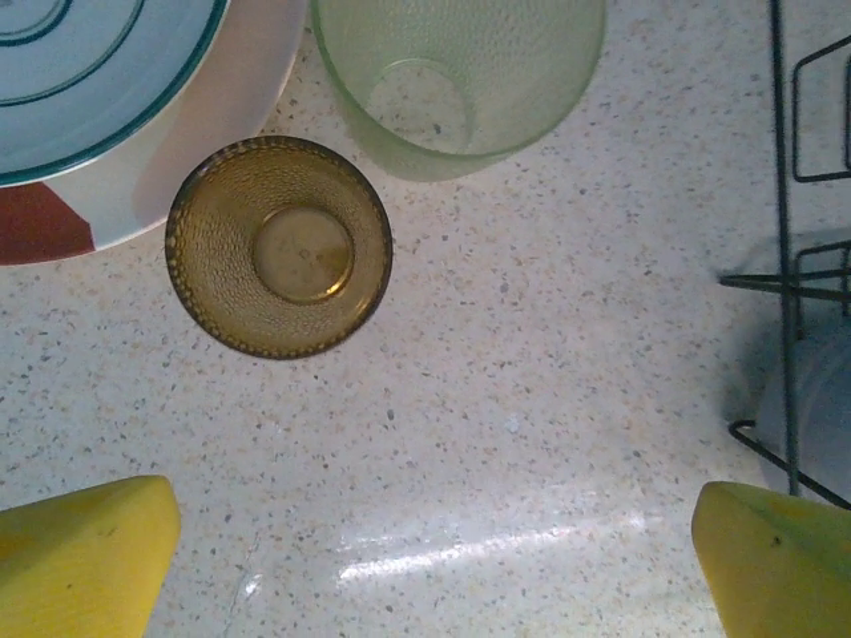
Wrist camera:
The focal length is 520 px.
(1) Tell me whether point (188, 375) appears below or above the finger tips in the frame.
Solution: Above
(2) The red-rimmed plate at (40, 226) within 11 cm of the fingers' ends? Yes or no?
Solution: No
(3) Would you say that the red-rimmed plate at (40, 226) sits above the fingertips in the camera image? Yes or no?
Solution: Yes
